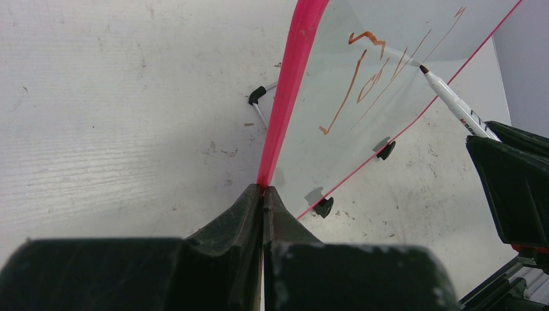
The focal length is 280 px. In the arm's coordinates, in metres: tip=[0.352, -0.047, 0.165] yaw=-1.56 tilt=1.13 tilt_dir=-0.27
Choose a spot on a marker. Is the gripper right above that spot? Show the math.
Marker: at (477, 127)
Going straight down, the gripper lands at: (190, 198)
Error right in the picture ≈ 0.144 m
Error up in the picture ≈ 0.045 m
Picture right, in the arm's axes = (cos(yaw), sin(yaw)) = (cos(-1.56), sin(-1.56)) = (0.011, -1.000)
Picture up, in the arm's axes = (-sin(yaw), cos(yaw)) = (1.000, 0.011)
Move = error right × picture right + error up × picture up = 0.144 × (0.011, -1.000) + 0.045 × (1.000, 0.011) = (0.047, -0.144) m
New position = tip + move = (0.352, -0.047) + (0.047, -0.144) = (0.399, -0.191) m
Length of the move = √(0.047² + (-0.144)²) = 0.151 m
Lined up (within 0.02 m)? 0.151 ≥ 0.02, so no
